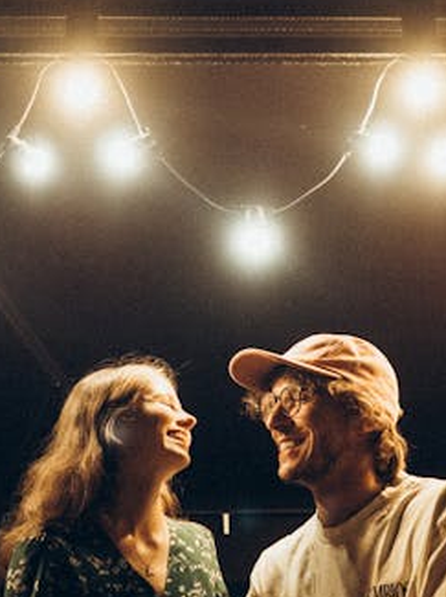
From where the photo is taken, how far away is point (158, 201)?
4706 millimetres

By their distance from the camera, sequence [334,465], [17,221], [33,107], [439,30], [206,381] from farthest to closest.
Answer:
[206,381] → [17,221] → [33,107] → [439,30] → [334,465]

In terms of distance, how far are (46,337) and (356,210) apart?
2.17m

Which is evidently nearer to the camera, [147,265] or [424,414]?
[147,265]

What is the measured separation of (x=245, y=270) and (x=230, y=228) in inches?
19.8

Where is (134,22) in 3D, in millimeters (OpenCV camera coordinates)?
(-252, -785, 3078)

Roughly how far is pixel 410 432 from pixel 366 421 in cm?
516

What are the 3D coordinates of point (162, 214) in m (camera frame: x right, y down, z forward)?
(-0.27, -0.38, 4.82)

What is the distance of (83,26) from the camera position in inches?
119

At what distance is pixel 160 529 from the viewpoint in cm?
262

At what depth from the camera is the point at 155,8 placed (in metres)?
3.08

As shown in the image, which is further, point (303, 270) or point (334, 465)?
point (303, 270)

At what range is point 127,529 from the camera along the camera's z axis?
2.59 meters

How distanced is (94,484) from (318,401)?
1.94 ft

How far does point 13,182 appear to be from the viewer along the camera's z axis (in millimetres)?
4535

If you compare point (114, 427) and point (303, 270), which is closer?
point (114, 427)

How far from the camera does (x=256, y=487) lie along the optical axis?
799 cm

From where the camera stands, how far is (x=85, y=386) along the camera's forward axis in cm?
293

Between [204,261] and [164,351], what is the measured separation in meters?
1.21

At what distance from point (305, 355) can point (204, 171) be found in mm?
1848

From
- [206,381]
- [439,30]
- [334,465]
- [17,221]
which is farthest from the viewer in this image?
[206,381]

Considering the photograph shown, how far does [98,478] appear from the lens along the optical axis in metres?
2.64

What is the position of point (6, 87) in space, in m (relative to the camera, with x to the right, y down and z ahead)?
(-0.77, -0.75, 3.81)
